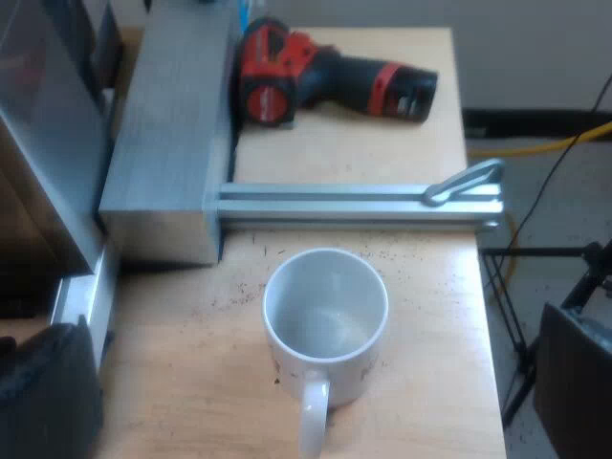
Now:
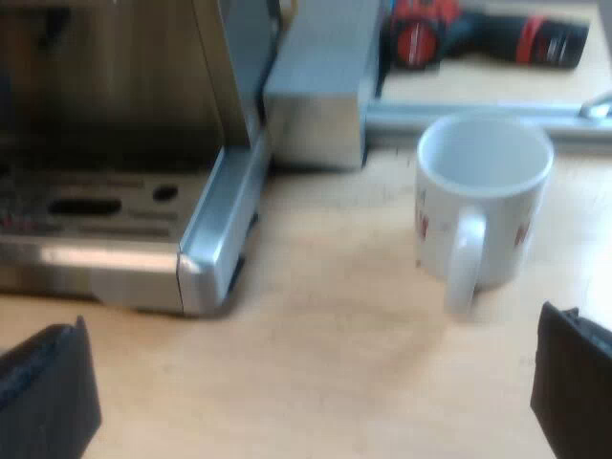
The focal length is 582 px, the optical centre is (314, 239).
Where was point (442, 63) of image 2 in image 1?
[296, 115]
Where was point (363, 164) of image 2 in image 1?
[220, 256]
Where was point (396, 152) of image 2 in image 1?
[253, 238]
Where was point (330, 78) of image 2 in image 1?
[172, 188]
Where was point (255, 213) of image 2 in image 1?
[109, 333]
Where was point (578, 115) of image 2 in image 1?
[423, 199]
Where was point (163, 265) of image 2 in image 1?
hidden
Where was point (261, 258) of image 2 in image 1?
[119, 387]
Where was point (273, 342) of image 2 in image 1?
out of view
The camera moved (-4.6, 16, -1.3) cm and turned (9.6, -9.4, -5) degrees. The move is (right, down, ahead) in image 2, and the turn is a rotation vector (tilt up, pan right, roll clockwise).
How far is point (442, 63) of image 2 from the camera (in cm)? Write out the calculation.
Same point in image 1: (296, 115)
Lens distortion: small
With the camera's turn undone = (296, 115) rotated by (-9.6, 9.4, 5) degrees = (398, 217)
Shift in y = 217 - 63 = 154 px
Pixels from centre = 217 - 239 = -22 px
Depth = (focal length * move down - pixels from centre * move ahead) / shift = (582 * 16 - (-22) * (-1.3)) / 154 = (9312 - 28.6) / 154 = 9283.4 / 154 = 60.3 cm
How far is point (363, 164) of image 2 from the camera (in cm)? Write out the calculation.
Same point in image 1: (220, 256)
Lens distortion: small
With the camera's turn undone = (220, 256) rotated by (-9.6, 9.4, 5) degrees = (310, 350)
Shift in y = 350 - 164 = 186 px
Pixels from centre = 350 - 239 = 111 px
Depth = (focal length * move down - pixels from centre * move ahead) / shift = (582 * 16 - 111 * (-1.3)) / 186 = (9312 - (-144.3)) / 186 = 9456.3 / 186 = 50.8 cm
